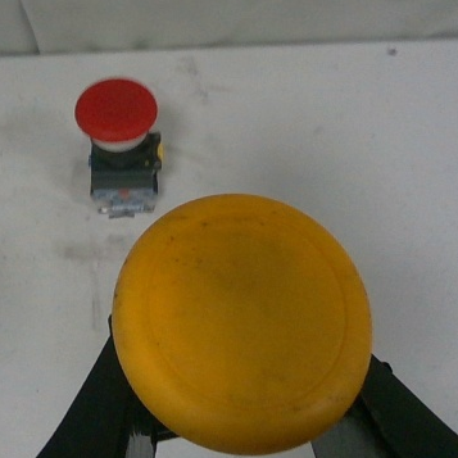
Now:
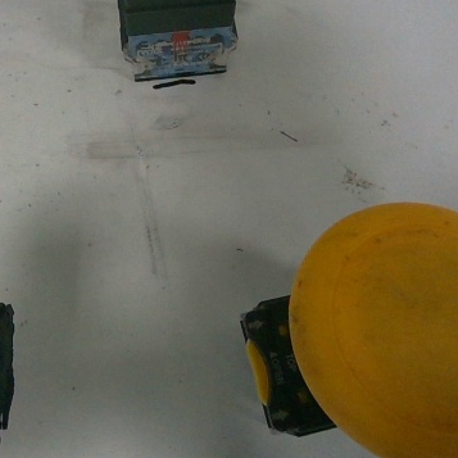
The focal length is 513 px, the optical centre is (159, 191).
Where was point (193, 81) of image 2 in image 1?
[132, 215]
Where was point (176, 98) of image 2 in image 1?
[121, 224]
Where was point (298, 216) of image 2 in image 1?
hidden
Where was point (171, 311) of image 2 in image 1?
[100, 350]
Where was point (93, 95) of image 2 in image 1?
[72, 218]
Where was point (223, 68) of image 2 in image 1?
[152, 208]
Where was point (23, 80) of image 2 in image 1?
[32, 205]
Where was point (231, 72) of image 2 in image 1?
[157, 211]
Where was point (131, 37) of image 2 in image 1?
[95, 190]
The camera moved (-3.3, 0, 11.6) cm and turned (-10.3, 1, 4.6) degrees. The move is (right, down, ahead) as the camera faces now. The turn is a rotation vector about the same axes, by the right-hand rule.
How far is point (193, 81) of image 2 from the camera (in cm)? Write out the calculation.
Match in image 1: (132, 215)
Lens distortion: small
Corrected for the turn = (132, 215) rotated by (10.3, -1, -4.6) degrees = (121, 125)
Shift in x = 121 − 193 = -72 px
Pixels from centre = 121 − 159 = -38 px
Depth = (focal length × move right − pixels from centre × move ahead) ÷ shift = (513 × (-3.3) − (-38) × 11.6) ÷ (-72) = (-1692.9 − (-440.8)) ÷ (-72) = -1252.1 ÷ (-72) = 17.4 cm
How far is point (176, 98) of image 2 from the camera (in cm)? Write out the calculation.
Match in image 1: (121, 224)
Lens distortion: small
Corrected for the turn = (121, 224) rotated by (10.3, -1, -4.6) degrees = (111, 135)
Shift in x = 111 − 176 = -65 px
Pixels from centre = 111 − 159 = -48 px
Depth = (focal length × move right − pixels from centre × move ahead) ÷ shift = (513 × (-3.3) − (-48) × 11.6) ÷ (-65) = (-1692.9 − (-556.8)) ÷ (-65) = -1136.1 ÷ (-65) = 17.5 cm
